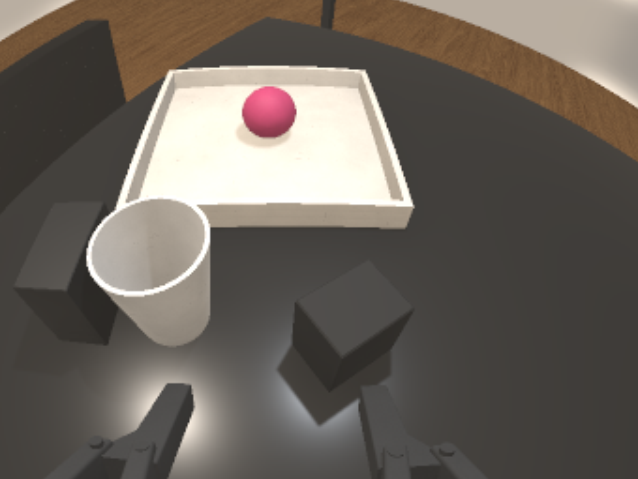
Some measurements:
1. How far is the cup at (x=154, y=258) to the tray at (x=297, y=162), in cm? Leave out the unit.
18.8
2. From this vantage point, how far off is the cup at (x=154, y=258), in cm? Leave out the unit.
27.7
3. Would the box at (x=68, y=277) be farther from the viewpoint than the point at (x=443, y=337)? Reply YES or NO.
NO
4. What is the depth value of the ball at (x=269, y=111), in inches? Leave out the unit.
15.4
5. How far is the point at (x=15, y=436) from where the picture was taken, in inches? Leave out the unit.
8.2
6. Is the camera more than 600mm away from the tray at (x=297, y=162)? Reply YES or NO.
NO
